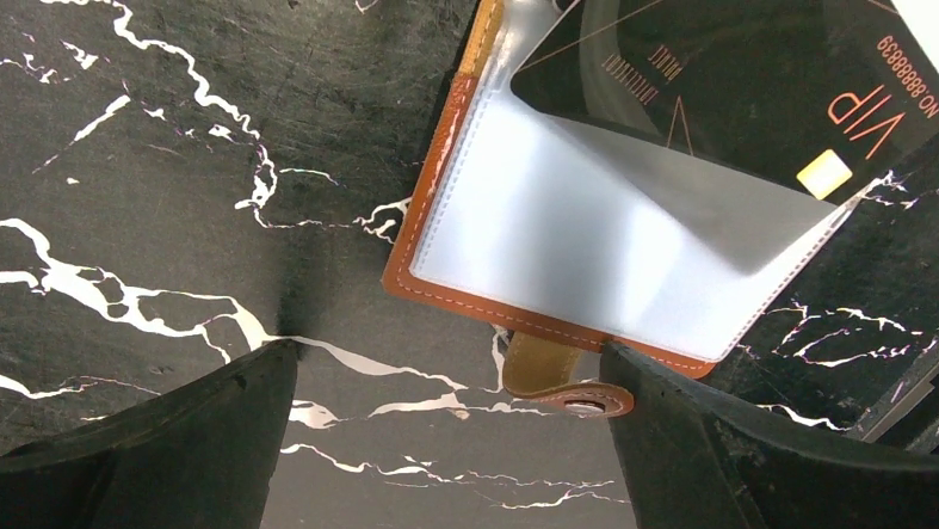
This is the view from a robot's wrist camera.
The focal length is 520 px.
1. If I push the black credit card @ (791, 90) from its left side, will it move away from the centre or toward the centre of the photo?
away from the centre
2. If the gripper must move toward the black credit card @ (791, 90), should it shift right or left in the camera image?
right
